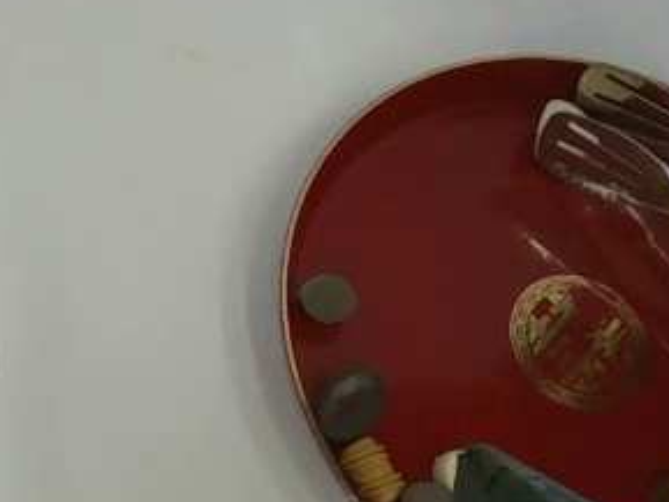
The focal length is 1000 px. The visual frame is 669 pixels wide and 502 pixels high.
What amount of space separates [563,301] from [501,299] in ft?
0.105

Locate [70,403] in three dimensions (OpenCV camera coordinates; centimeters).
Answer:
(-11.5, 6.6, 41.9)

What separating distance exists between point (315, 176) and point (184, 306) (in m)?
0.086

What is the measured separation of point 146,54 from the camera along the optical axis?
1.699ft

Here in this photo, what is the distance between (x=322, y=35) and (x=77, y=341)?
22.1 cm

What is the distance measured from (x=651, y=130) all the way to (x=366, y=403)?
0.210 metres

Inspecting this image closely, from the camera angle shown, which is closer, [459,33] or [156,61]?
[156,61]

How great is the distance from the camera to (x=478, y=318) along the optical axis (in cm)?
48.8

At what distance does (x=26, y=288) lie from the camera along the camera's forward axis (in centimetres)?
43.9

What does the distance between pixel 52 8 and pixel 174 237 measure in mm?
147

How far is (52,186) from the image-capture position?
467 mm

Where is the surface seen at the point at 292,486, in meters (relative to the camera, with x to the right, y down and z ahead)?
(-0.019, 0.102, 0.428)

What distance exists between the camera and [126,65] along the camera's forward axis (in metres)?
0.511

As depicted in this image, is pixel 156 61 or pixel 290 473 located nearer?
pixel 290 473

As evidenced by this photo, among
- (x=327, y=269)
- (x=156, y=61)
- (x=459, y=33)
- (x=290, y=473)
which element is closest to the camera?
(x=290, y=473)

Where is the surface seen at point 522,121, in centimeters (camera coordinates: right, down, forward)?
(9.4, -6.6, 55.1)

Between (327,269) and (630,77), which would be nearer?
(327,269)

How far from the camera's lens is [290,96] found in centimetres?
52.7

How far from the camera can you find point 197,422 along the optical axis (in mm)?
430

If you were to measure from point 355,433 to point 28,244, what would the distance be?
0.172 metres

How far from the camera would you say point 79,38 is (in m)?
0.513

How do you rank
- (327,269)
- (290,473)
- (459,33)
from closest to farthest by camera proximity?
(290,473), (327,269), (459,33)

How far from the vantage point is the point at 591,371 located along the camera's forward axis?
49.1 cm
